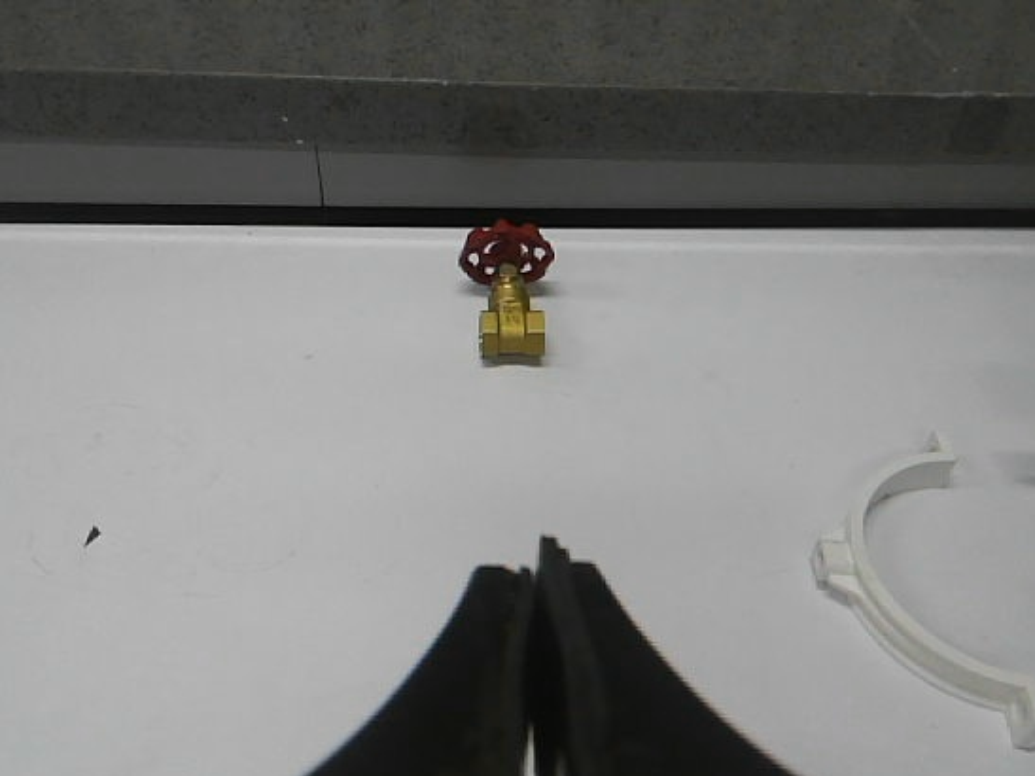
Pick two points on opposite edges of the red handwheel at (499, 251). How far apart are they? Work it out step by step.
Real size ≈ 5.1 cm
Edges: (460, 255), (550, 247)
Apparent size = √((550 - 460)² + (255 - 247)²) = 90 px
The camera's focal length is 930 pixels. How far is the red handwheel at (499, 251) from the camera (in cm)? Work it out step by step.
Depth = focal length · real size / apparent size = 930 · 5.1 / 90 = 52.7 cm
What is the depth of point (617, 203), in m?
0.584
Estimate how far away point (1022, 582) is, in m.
0.409
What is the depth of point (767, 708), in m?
0.362
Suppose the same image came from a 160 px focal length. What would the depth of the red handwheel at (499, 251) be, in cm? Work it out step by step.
Depth = focal length · real size / apparent size = 160 · 5.1 / 90 = 9.1 cm
